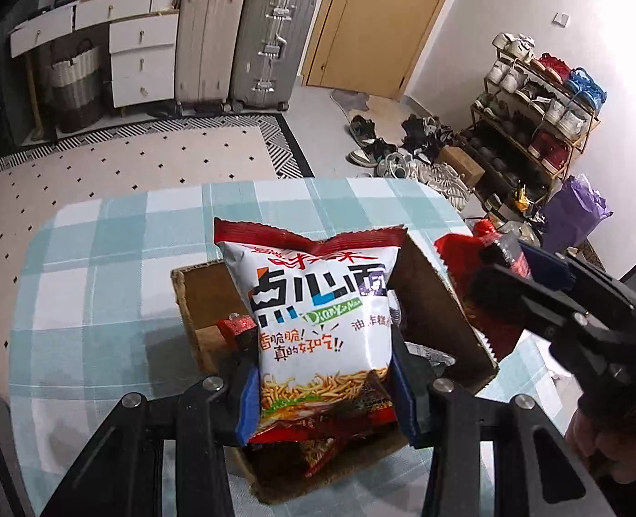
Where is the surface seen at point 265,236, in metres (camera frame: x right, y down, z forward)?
(-0.022, -0.009, 0.115)

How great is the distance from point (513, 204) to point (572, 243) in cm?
49.9

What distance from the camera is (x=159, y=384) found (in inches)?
9.78

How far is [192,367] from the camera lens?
27.2 centimetres

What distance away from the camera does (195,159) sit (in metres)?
1.35

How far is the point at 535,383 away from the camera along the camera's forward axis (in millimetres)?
363

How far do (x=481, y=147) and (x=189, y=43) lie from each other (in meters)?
2.10

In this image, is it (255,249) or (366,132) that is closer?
(255,249)

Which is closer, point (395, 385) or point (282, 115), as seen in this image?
point (395, 385)

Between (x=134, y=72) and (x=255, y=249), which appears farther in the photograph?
(x=134, y=72)

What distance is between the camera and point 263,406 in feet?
0.29

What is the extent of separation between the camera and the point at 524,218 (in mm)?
1182

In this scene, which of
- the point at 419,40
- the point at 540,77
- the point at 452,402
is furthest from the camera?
the point at 419,40

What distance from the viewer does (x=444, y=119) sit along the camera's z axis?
89.91 inches

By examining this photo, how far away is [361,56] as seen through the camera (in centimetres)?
215.4

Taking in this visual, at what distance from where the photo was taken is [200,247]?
365 millimetres

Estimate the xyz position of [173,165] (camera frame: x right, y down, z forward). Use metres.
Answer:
(-0.751, -0.479, 1.282)

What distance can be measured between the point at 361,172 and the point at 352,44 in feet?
4.92

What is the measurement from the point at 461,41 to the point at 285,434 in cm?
303.0

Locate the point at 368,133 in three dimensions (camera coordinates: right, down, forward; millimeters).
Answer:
(321, -820, 1718)

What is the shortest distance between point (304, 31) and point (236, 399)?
6.421 ft

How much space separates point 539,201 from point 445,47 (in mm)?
1817

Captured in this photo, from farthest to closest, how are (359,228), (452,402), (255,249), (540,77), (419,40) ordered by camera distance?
(419,40) → (540,77) → (359,228) → (255,249) → (452,402)
